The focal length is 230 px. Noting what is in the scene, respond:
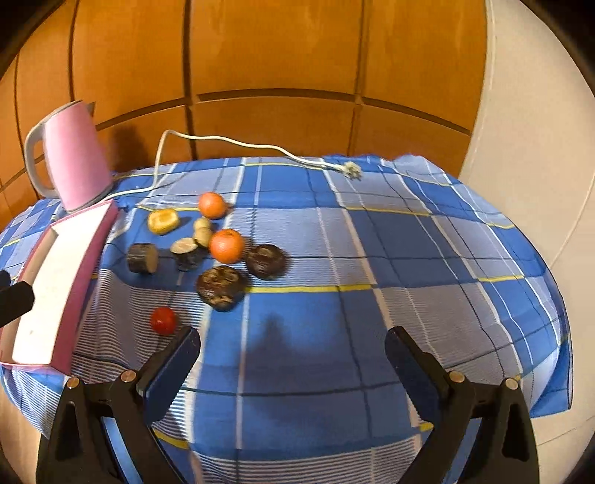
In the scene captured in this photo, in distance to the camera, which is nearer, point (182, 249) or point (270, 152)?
point (182, 249)

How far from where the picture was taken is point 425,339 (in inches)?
7.28

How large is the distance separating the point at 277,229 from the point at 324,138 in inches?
12.51

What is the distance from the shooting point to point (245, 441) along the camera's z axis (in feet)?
0.38

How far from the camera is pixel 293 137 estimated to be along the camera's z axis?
1.562 feet

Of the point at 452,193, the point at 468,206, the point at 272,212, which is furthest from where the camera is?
the point at 452,193

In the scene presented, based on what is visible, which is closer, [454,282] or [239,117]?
[454,282]

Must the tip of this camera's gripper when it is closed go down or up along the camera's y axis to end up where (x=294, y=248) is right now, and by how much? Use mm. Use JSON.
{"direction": "up", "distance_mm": 50}

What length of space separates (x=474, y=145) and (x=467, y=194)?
0.20 meters

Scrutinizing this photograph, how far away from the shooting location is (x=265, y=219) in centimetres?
31.4

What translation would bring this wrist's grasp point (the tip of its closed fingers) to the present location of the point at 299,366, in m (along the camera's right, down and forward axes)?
(0.005, 0.048, 0.039)

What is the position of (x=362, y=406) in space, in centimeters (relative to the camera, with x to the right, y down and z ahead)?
(5.2, 10.8, 14.0)

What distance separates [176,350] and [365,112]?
563mm

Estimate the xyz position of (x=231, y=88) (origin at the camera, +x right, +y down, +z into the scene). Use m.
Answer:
(-0.133, -0.371, 0.380)

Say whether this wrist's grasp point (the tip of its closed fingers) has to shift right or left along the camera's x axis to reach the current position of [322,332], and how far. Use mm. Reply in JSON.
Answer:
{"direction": "right", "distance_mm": 25}

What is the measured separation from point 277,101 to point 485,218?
0.54 m

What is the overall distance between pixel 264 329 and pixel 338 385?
8.0 centimetres

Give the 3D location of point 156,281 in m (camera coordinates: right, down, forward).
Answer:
(-0.152, 0.024, 0.223)

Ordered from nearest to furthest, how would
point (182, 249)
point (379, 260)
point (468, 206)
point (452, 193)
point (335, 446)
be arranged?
point (335, 446) < point (182, 249) < point (379, 260) < point (468, 206) < point (452, 193)

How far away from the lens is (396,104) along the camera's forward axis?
0.41 metres

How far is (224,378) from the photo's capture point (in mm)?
154

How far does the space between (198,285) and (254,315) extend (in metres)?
0.06

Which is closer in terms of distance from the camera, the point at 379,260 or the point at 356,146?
the point at 379,260

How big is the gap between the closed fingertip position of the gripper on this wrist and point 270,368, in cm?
6.3

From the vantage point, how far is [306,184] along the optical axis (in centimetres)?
39.5

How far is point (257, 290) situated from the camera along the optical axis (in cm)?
22.6

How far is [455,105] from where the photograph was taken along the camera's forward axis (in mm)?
395
